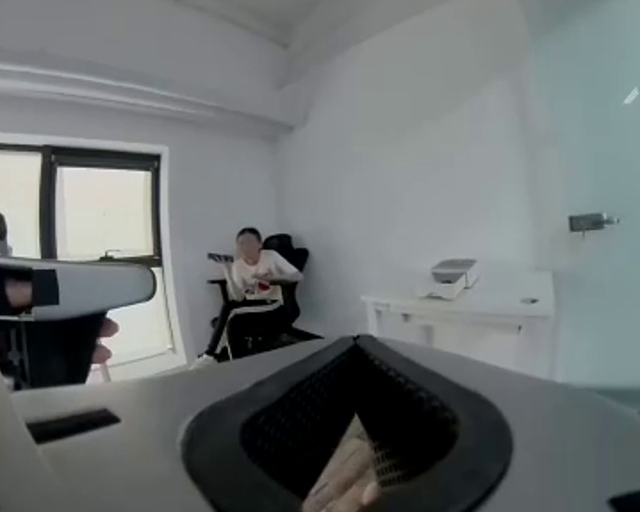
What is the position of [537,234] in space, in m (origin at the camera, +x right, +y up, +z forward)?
(1.109, 0.072, 1.120)

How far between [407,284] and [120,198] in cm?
233.2

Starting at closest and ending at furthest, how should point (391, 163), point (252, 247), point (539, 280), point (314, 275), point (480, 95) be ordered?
1. point (539, 280)
2. point (480, 95)
3. point (391, 163)
4. point (252, 247)
5. point (314, 275)

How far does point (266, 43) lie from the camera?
88.09 inches

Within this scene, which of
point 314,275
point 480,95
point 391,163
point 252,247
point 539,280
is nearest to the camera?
point 539,280

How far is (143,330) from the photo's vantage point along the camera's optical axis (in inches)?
85.81

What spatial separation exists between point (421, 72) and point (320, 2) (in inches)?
62.65

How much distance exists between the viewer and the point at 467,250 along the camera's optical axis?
1.406m

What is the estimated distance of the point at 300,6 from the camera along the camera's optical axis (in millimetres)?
1992

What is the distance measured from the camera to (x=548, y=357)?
3.815ft

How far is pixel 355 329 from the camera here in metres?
2.131

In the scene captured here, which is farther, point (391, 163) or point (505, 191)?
point (391, 163)

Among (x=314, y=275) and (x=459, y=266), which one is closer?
(x=459, y=266)

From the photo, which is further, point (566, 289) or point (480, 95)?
point (480, 95)

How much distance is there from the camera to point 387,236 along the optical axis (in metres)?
1.779

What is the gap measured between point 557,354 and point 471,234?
83.6 cm

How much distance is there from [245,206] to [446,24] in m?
2.132

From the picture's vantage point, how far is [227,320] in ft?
6.066

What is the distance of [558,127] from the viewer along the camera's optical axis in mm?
920

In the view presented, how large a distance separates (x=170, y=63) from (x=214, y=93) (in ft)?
1.955

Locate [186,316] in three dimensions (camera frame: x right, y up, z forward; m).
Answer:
(-1.086, -0.511, 2.144)

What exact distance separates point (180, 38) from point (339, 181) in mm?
1868

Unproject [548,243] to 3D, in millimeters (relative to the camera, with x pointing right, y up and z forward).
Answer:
(1150, 21, 1088)
